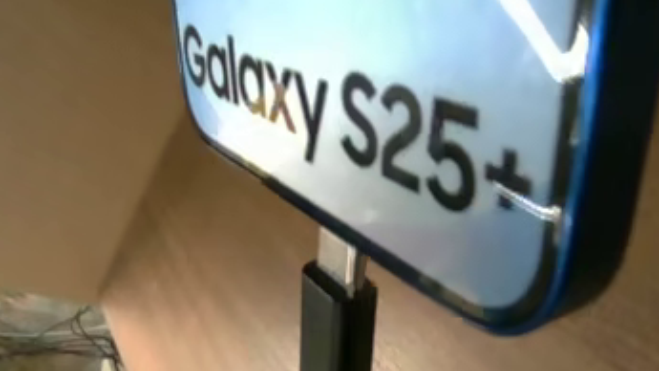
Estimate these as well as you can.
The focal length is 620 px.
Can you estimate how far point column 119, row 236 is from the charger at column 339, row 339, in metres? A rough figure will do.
0.83
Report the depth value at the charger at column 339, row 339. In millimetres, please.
83
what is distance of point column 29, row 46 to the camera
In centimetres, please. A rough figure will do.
70
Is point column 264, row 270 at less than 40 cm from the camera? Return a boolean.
False
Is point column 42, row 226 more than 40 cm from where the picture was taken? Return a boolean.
True
